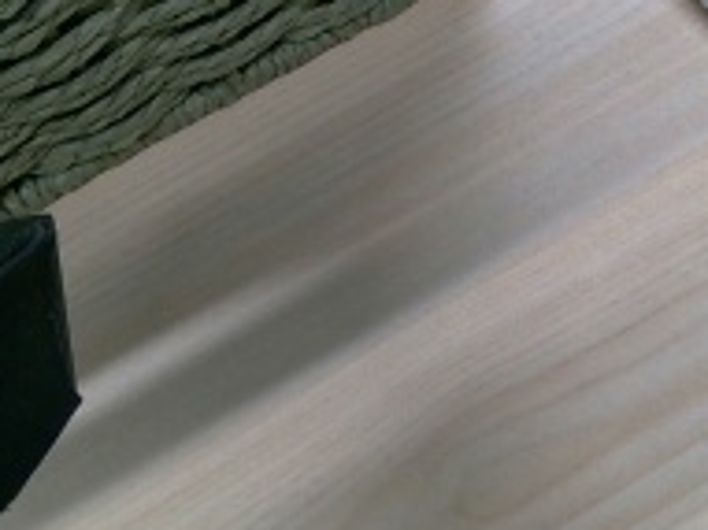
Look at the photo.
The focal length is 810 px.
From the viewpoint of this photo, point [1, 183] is 6.0 inches away.
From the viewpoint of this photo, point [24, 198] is 6.4 inches away.
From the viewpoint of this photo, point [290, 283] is 6.3 inches away.
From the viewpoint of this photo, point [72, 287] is 6.6 inches away.
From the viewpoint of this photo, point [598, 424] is 5.9 inches away.
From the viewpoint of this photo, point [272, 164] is 6.6 inches away.
